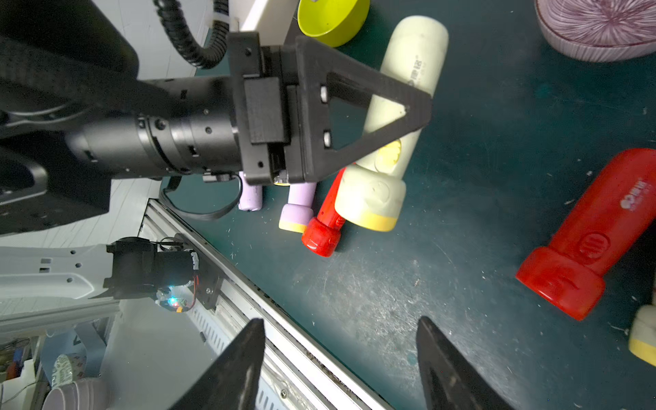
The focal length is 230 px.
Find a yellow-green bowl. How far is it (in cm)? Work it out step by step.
Position in the image: (324, 19)
Opposite edges: (298, 23), (363, 23)
Size in pixels = 363 - 298 = 65 px
True size ≈ 9.9 cm
Distance from the camera = focal length * true size / size in pixels = 230 * 9.9 / 65 = 35.0 cm
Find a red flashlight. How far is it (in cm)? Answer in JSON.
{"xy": [563, 269], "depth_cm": 16.8}
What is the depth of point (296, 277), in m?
0.34
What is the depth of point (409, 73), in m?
0.12
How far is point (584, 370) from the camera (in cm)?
18.1
